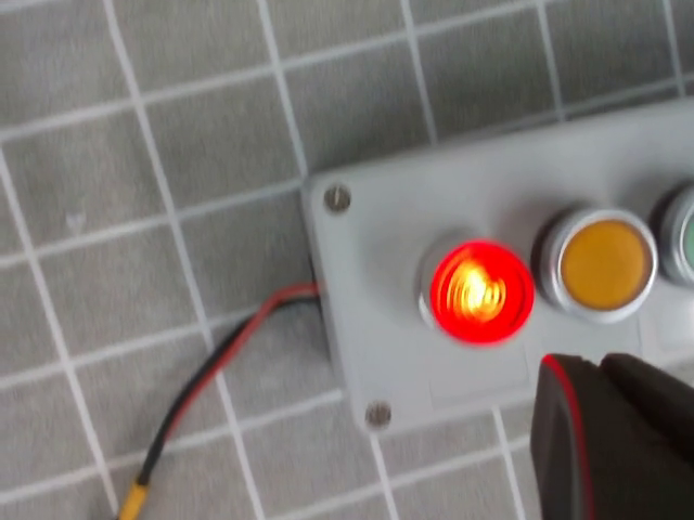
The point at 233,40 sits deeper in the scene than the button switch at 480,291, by 7 cm.
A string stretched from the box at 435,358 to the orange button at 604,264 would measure 5 cm.
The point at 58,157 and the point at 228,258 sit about 6 cm from each other.
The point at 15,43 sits 22 cm from the camera.
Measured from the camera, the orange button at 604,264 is 16 cm away.
